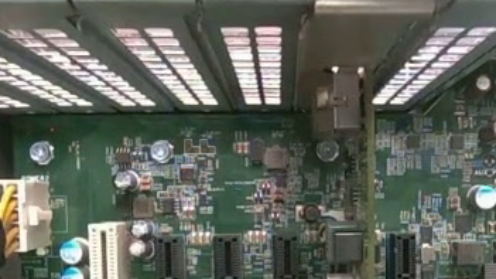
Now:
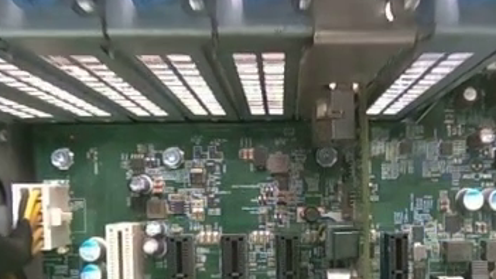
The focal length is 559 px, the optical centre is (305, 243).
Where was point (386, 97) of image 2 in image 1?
[394, 83]
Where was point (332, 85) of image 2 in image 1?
[335, 69]
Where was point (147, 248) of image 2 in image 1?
[134, 250]
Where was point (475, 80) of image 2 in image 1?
[489, 67]
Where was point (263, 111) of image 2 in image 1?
[259, 100]
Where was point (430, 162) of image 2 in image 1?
[439, 157]
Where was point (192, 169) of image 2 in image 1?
[183, 164]
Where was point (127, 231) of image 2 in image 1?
[112, 231]
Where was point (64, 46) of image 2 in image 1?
[22, 15]
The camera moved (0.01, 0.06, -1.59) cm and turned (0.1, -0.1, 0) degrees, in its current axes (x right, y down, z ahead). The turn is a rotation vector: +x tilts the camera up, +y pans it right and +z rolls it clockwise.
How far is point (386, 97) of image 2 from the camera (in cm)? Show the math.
Same point in image 1: (394, 83)
Lens distortion: small
With the camera's turn undone = (394, 83) rotated by (-0.1, 0.1, 0) degrees = (395, 84)
Disparity in y = 84 − 97 = -13 px
Pixels from centre = 84 − 243 = -159 px
Depth = (focal length × move down − pixels from centre × move ahead) / disparity = (559 × 0.06 − (-159) × (-1.59)) / (-13) = (33.54 − 252.81) / (-13) = -219.27 / (-13) = 16.9 cm
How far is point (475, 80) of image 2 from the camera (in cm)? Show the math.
Same point in image 1: (489, 67)
Lens distortion: small
With the camera's turn undone = (489, 67) rotated by (-0.1, 0.1, 0) degrees = (490, 68)
Disparity in x = 490 − 475 = 15 px
Pixels from centre = 490 − 305 = 185 px
Depth = (focal length × move right − pixels from centre × move ahead) / disparity = (559 × 0.01 − 185 × (-1.59)) / 15 = (5.59 − (-294.15)) / 15 = 299.74 / 15 = 20.0 cm
